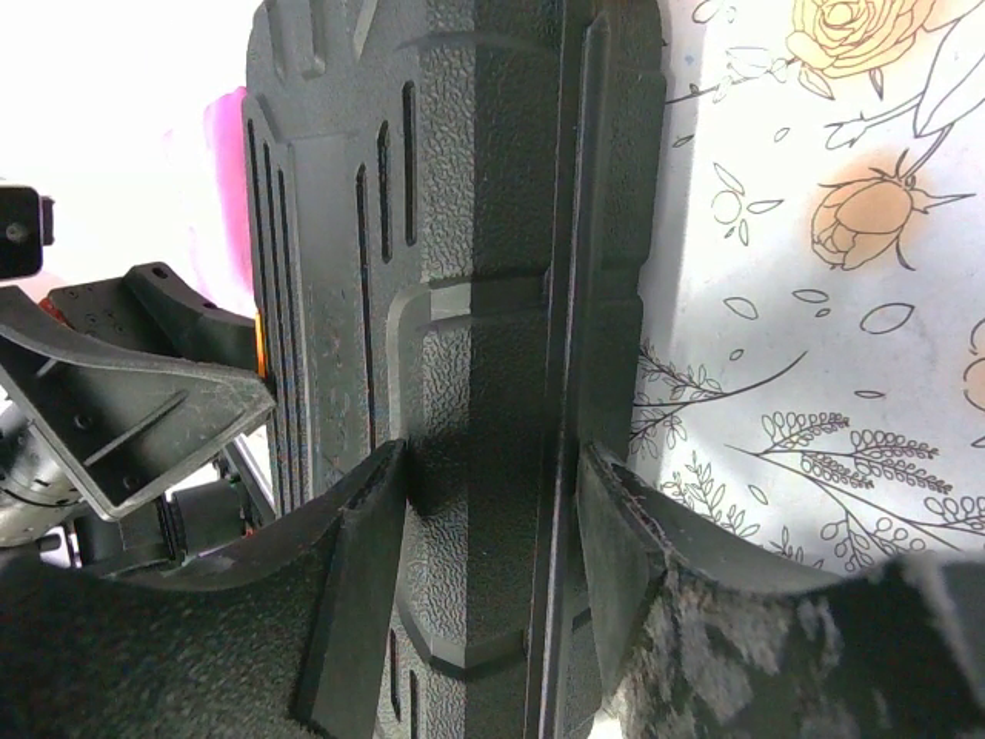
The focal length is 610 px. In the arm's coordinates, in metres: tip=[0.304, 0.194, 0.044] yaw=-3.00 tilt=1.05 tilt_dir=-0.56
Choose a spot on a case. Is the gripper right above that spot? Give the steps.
Case: pixel (460, 200)
Going straight down, the gripper lands at: (620, 414)
Gap right in the image ≈ 0.013 m, ignoring height (the point only appears left of the landing spot because of the viewpoint)
Gap up in the image ≈ 0.060 m
Image right, in the arm's axes = (cos(yaw), sin(yaw)) = (cos(-3.00), sin(-3.00)) = (-0.990, -0.141)
Image up, in the arm's axes = (-sin(yaw), cos(yaw)) = (0.141, -0.990)
Move = gap right × image right + gap up × image up = 0.013 × (-0.990, -0.141) + 0.060 × (0.141, -0.990) = (-0.004, -0.061) m
Target = tip + move = (0.304, 0.194) + (-0.004, -0.061) = (0.300, 0.133) m
Distance to move = √((-0.004)² + (-0.061)²) = 0.061 m
Lined up (within 0.02 m)? 0.061 ≥ 0.02, so no
